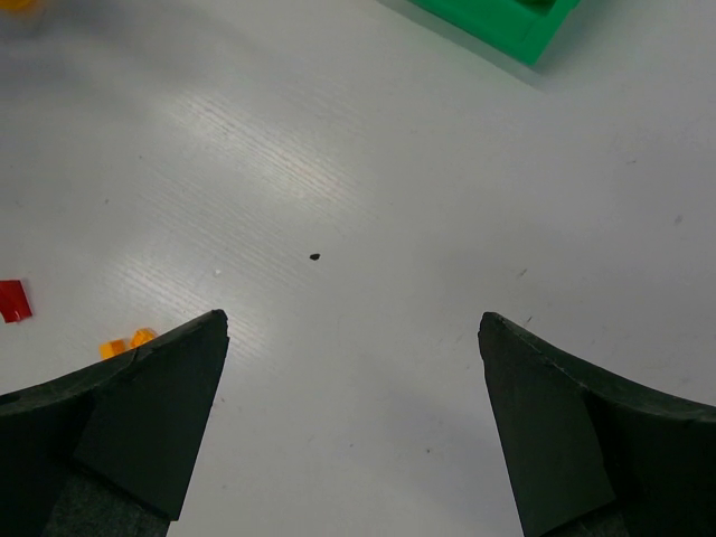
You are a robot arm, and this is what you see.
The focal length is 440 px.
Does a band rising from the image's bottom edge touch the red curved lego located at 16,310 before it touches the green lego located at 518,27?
Yes
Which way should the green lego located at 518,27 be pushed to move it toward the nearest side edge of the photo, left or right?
Right
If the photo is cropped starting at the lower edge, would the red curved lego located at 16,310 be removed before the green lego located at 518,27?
Yes
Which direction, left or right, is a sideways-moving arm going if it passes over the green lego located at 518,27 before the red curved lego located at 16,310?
Left
